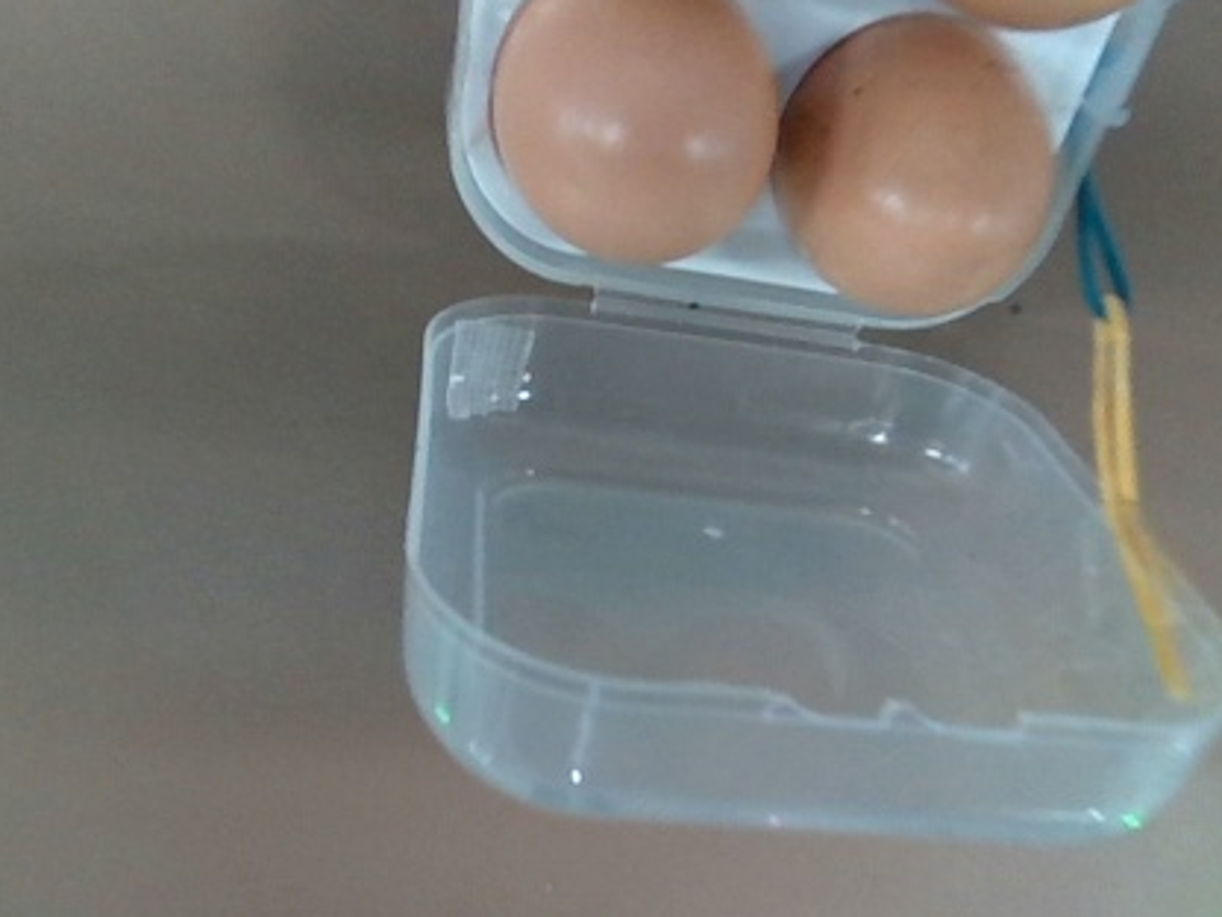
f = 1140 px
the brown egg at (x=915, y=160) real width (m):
0.04
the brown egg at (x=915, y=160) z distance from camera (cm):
17
